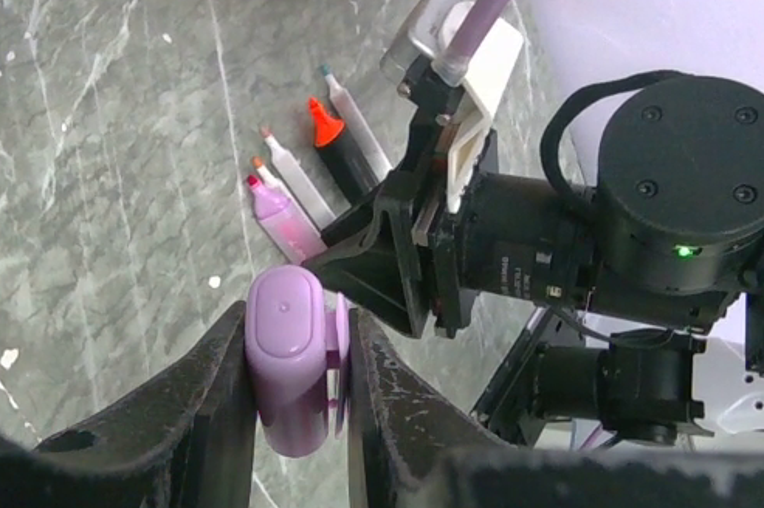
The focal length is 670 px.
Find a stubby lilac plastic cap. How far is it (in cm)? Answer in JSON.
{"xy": [284, 305], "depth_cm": 11.8}
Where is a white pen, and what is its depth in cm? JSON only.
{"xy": [306, 194], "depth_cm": 41.0}
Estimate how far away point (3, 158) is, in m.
0.29
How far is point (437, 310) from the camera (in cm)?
32.9
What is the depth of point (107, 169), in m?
0.32
